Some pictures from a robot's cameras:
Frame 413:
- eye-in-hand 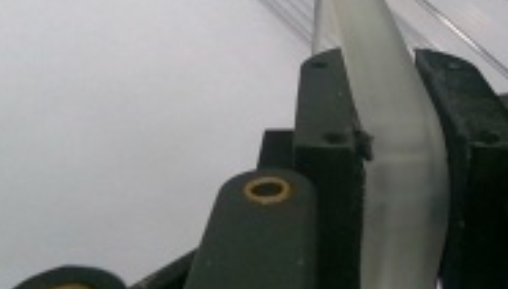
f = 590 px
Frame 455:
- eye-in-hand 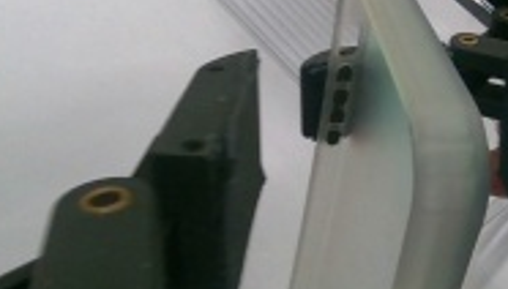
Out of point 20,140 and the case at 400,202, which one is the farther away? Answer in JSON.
{"answer": "point 20,140"}
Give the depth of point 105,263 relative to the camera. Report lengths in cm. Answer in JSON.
{"answer_cm": 6.6}
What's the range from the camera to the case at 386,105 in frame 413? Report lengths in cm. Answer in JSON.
{"answer_cm": 9.2}
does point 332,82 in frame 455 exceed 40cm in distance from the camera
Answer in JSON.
{"answer": false}
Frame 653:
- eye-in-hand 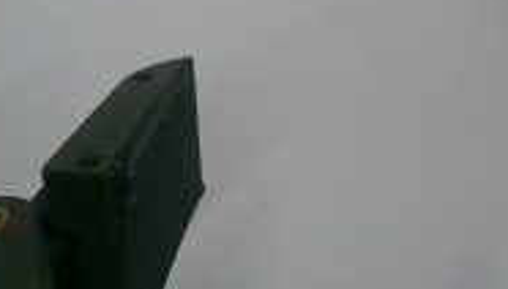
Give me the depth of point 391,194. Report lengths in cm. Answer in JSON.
{"answer_cm": 20.0}
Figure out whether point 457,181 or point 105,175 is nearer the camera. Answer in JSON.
{"answer": "point 105,175"}
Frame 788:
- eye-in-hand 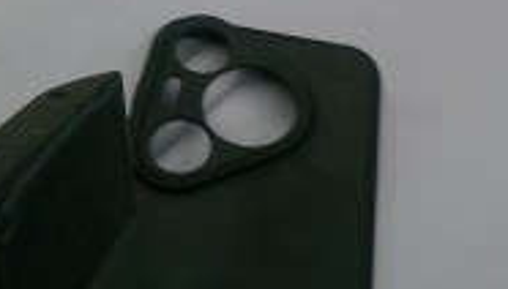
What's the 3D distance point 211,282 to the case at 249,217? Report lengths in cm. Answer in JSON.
{"answer_cm": 2.1}
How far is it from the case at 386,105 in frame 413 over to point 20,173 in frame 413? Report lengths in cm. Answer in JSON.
{"answer_cm": 19.3}
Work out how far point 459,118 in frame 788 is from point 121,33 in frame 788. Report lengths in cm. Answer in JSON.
{"answer_cm": 12.2}
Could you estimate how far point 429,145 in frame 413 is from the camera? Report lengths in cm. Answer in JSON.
{"answer_cm": 8.5}
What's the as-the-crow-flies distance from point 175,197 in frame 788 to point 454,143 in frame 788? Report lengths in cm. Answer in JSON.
{"answer_cm": 9.5}
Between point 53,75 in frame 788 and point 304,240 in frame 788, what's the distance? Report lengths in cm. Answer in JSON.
{"answer_cm": 9.9}
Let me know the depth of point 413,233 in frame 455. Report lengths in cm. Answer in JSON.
{"answer_cm": 9.3}
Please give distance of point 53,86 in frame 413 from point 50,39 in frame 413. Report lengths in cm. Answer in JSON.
{"answer_cm": 3.0}
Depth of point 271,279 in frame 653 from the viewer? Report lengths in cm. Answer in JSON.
{"answer_cm": 17.3}
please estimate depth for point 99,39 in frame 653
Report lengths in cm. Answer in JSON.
{"answer_cm": 19.1}
